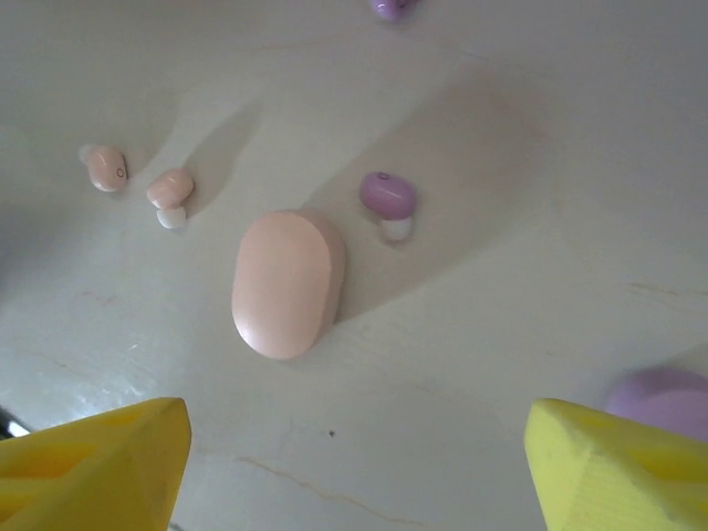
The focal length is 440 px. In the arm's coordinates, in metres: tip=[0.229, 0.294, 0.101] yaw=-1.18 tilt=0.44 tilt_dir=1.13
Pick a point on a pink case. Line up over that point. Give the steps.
Pink case: pixel (288, 283)
Going straight down, the gripper lands at: (422, 319)
Error right in the picture ≈ -0.047 m
Error up in the picture ≈ 0.016 m
Picture right, in the arm's axes = (cos(yaw), sin(yaw)) = (cos(-1.18), sin(-1.18)) = (0.381, -0.925)
Picture up, in the arm's axes = (-sin(yaw), cos(yaw)) = (0.925, 0.381)
Move = error right × picture right + error up × picture up = -0.047 × (0.381, -0.925) + 0.016 × (0.925, 0.381) = (-0.003, 0.050) m
Goal = tip + move = (0.229, 0.294) + (-0.003, 0.050) = (0.226, 0.344) m
Distance to move = √((-0.003)² + 0.050²) = 0.050 m
Lined up before moving (within 0.02 m)? 0.050 ≥ 0.02, so no
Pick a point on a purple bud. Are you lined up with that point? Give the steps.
Purple bud: pixel (389, 197)
Going straight down, the gripper lands at: (422, 319)
Error right in the picture ≈ -0.010 m
Error up in the picture ≈ 0.049 m
Picture right, in the arm's axes = (cos(yaw), sin(yaw)) = (cos(-1.18), sin(-1.18)) = (0.381, -0.925)
Picture up, in the arm's axes = (-sin(yaw), cos(yaw)) = (0.925, 0.381)
Move = error right × picture right + error up × picture up = -0.010 × (0.381, -0.925) + 0.049 × (0.925, 0.381) = (0.042, 0.028) m
Goal = tip + move = (0.229, 0.294) + (0.042, 0.028) = (0.271, 0.322) m
Distance to move = √(0.042² + 0.028²) = 0.050 m
Lined up (within 0.02 m)? 0.050 ≥ 0.02, so no
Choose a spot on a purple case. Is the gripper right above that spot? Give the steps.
Purple case: pixel (664, 398)
Going straight down, the gripper lands at: (422, 319)
Error right in the picture ≈ 0.081 m
Error up in the picture ≈ -0.016 m
Picture right, in the arm's axes = (cos(yaw), sin(yaw)) = (cos(-1.18), sin(-1.18)) = (0.381, -0.925)
Picture up, in the arm's axes = (-sin(yaw), cos(yaw)) = (0.925, 0.381)
Move = error right × picture right + error up × picture up = 0.081 × (0.381, -0.925) + (-0.016) × (0.925, 0.381) = (0.016, -0.081) m
Goal = tip + move = (0.229, 0.294) + (0.016, -0.081) = (0.245, 0.213) m
Distance to move = √(0.016² + (-0.081)²) = 0.083 m
Lined up (within 0.02 m)? 0.083 ≥ 0.02, so no
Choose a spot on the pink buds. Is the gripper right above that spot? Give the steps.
Pink buds: pixel (169, 190)
Going straight down, the gripper lands at: (422, 319)
Error right in the picture ≈ -0.110 m
Error up in the picture ≈ 0.052 m
Picture right, in the arm's axes = (cos(yaw), sin(yaw)) = (cos(-1.18), sin(-1.18)) = (0.381, -0.925)
Picture up, in the arm's axes = (-sin(yaw), cos(yaw)) = (0.925, 0.381)
Move = error right × picture right + error up × picture up = -0.110 × (0.381, -0.925) + 0.052 × (0.925, 0.381) = (0.006, 0.122) m
Goal = tip + move = (0.229, 0.294) + (0.006, 0.122) = (0.235, 0.416) m
Distance to move = √(0.006² + 0.122²) = 0.122 m
Lined up (within 0.02 m)? 0.122 ≥ 0.02, so no
